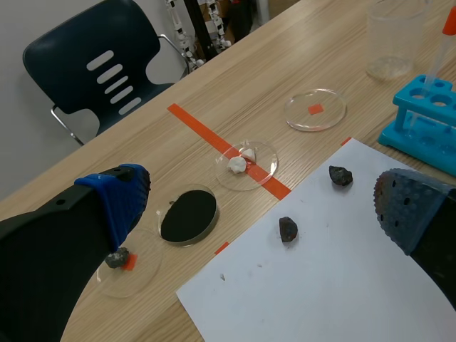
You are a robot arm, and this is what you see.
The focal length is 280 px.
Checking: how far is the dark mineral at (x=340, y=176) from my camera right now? Close to 324 millimeters.
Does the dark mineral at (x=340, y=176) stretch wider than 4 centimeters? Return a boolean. False
